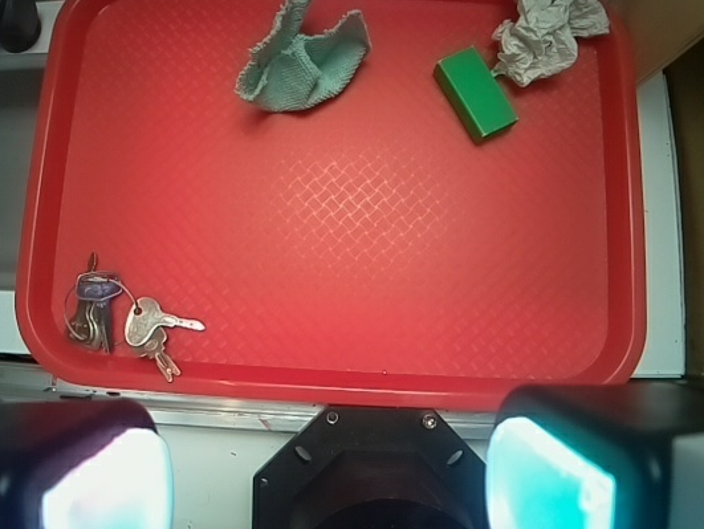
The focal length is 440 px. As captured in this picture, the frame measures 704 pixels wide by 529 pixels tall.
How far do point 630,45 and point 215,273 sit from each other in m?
0.347

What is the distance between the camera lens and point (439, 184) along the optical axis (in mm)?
313

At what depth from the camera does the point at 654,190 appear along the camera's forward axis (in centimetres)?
33.4

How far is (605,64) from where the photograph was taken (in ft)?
1.064

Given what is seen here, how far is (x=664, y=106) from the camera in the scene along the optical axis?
34.0 cm

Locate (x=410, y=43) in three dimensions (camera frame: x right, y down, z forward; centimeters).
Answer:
(4.4, -16.3, 32.3)

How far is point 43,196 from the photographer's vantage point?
0.933ft

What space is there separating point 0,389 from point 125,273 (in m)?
0.137

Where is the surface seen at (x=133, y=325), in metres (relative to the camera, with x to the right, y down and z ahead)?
(-0.147, 0.041, 0.281)

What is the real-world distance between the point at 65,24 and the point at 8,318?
22.8 cm

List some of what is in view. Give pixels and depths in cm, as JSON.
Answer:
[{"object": "blue cloth", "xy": [297, 61], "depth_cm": 29.1}, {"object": "tray", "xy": [334, 390], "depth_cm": 27.8}, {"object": "crumpled paper wad", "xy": [549, 20], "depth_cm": 29.9}, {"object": "green block", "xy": [473, 93], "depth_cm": 31.1}]

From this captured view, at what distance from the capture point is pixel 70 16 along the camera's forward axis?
301 mm

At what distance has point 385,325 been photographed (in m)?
0.300

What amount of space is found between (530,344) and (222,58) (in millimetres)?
301

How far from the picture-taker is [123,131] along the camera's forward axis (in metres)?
0.305
